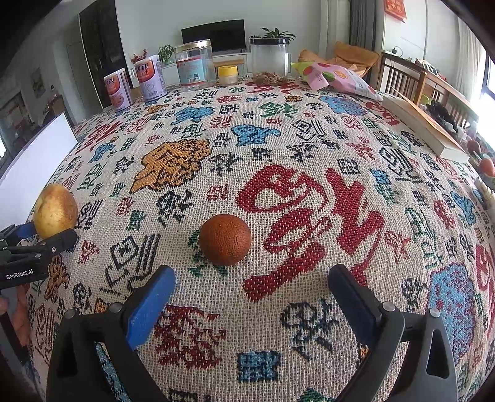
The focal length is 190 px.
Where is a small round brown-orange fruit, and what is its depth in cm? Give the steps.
Position in the image: (224, 235)
Edges: (199, 240), (251, 240)
Apparent size = 251 - 199 = 52 px
Actual size ~ 3.2 cm
Depth = focal length * actual size / apparent size = 190 * 3.2 / 52 = 11.7 cm
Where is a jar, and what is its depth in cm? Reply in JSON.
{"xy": [195, 56], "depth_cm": 30.3}
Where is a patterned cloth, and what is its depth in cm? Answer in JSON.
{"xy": [329, 180], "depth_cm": 16.1}
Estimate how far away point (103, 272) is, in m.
0.115
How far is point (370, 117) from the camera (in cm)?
24.4
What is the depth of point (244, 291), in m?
0.108
